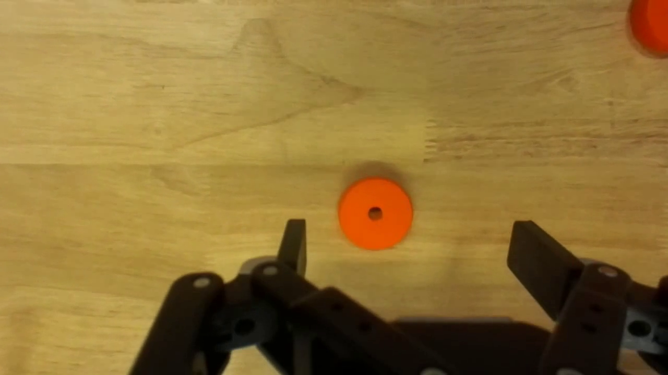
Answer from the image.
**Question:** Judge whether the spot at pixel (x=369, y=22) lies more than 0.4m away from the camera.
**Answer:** no

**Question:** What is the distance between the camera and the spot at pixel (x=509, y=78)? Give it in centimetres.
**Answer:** 19.0cm

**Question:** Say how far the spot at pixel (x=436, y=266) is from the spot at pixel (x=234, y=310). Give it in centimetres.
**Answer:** 12.5cm

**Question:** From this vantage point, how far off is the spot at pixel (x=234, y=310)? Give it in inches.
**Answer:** 4.3in

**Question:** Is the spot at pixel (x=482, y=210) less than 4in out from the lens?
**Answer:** no

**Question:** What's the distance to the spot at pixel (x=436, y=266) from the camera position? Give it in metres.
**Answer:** 0.203m

